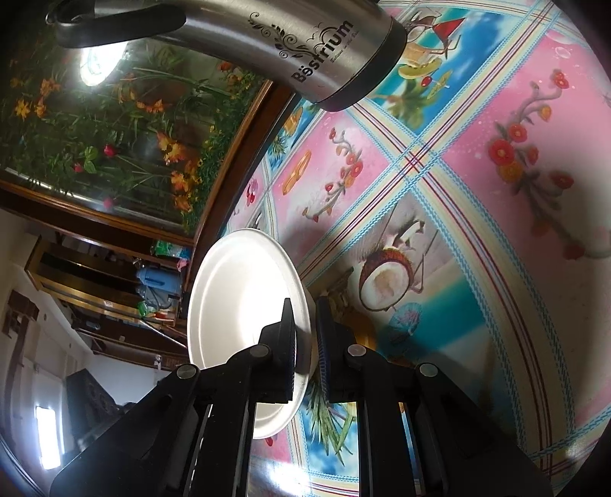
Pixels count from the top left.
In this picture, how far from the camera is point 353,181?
About 0.145 meters.

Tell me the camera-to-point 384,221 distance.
About 0.115 meters.

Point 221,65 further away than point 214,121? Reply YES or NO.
NO.

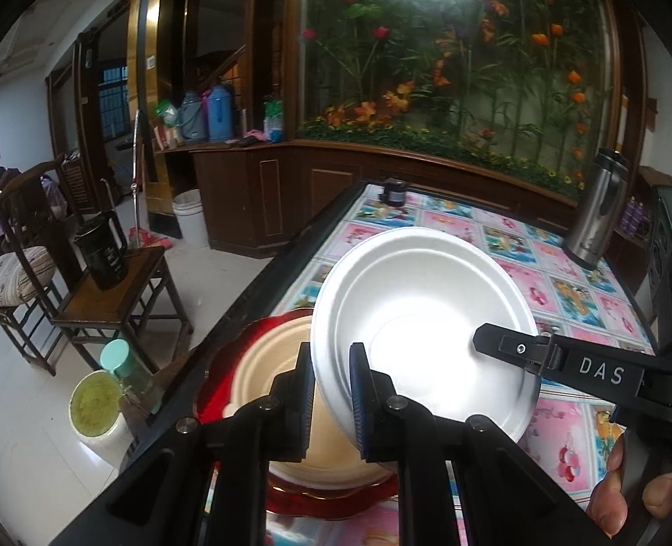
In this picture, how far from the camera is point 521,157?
About 1.080 meters.

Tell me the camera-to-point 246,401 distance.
About 0.173 meters.

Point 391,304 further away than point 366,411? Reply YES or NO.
YES.

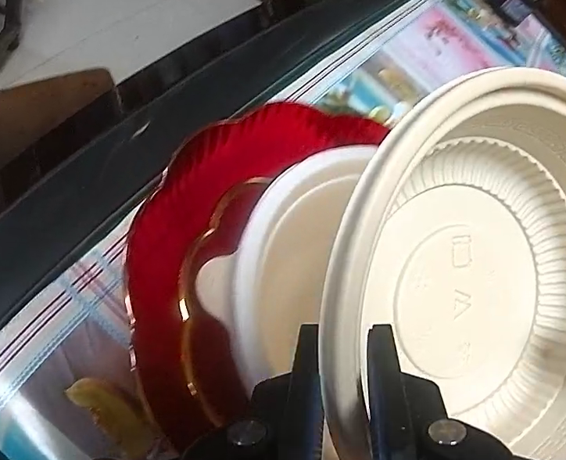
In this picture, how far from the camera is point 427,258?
About 0.152 meters.

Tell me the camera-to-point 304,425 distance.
About 0.083 meters.

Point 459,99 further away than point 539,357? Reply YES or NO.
NO.

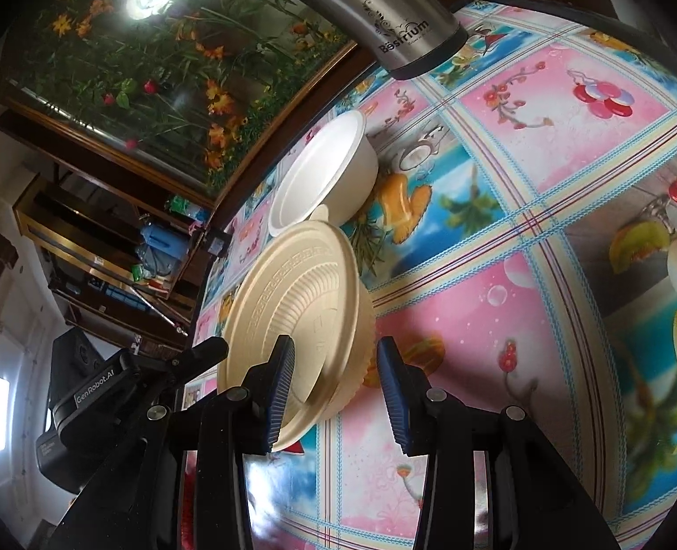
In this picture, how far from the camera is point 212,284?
About 0.542 meters.

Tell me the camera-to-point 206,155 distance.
About 1.186 meters.

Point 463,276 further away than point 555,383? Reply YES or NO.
YES.

